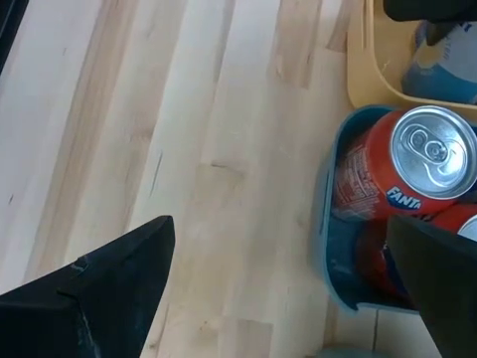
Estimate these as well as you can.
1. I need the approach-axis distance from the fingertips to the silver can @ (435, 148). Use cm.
7.7 cm.
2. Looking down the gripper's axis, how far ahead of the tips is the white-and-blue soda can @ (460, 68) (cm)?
14.6 cm.
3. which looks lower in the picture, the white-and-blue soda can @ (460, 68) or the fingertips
The fingertips.
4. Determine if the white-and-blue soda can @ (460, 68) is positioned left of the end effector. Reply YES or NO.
NO.
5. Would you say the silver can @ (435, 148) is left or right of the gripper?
Right.
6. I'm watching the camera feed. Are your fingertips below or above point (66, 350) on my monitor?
Above.
